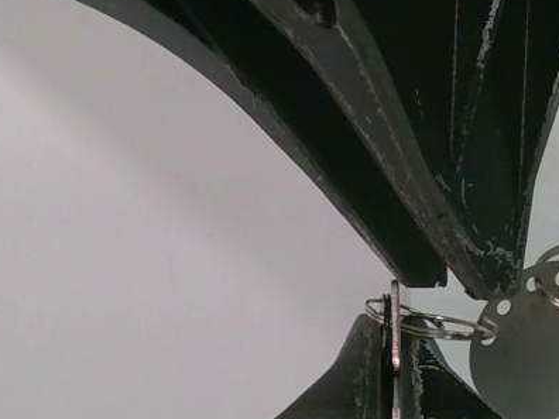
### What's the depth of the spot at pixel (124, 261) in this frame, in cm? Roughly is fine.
62 cm

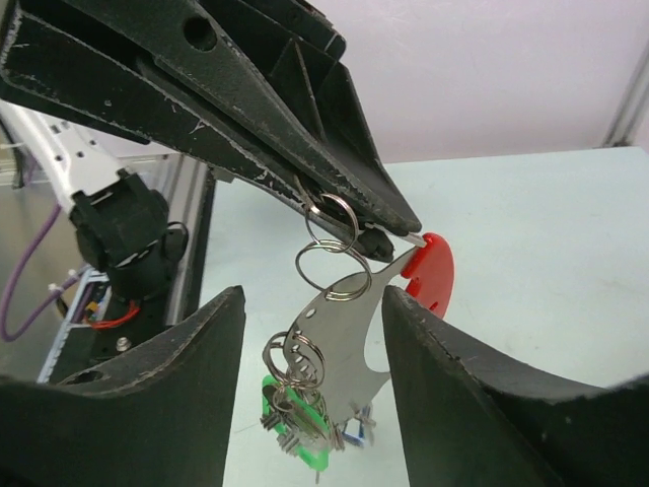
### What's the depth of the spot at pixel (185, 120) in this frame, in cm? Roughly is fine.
13 cm

